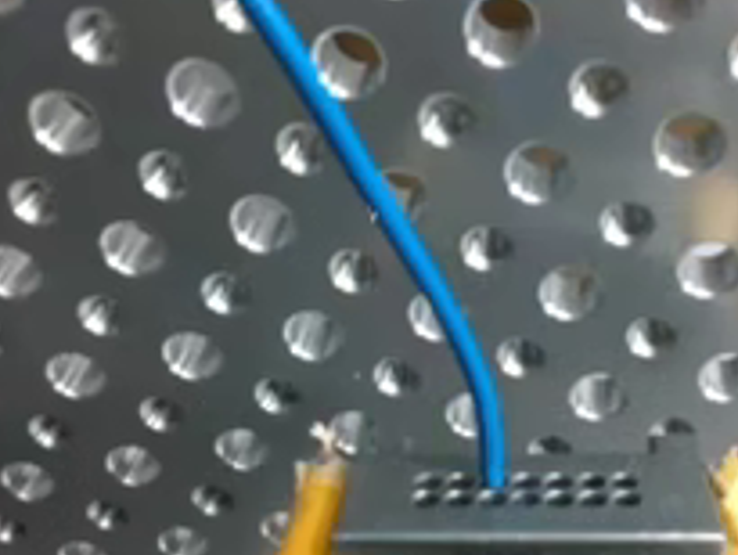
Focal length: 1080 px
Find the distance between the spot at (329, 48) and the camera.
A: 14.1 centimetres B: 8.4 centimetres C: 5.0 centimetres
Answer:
A
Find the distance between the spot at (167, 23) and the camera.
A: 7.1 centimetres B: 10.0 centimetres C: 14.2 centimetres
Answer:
C
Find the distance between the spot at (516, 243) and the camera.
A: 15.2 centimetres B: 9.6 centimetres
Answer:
A
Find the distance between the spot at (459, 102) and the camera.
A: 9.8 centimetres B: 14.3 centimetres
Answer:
B
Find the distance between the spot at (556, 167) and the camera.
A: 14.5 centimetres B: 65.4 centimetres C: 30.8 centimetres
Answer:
A
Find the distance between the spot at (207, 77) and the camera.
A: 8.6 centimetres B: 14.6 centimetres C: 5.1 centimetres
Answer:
B
